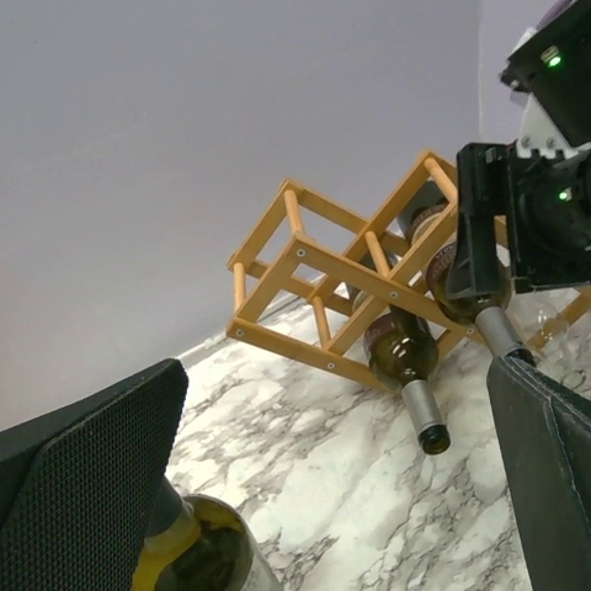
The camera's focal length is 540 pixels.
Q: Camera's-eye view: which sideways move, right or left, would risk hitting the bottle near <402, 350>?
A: right
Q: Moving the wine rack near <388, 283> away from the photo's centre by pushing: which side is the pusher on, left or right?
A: left
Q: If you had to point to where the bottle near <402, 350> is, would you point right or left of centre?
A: right
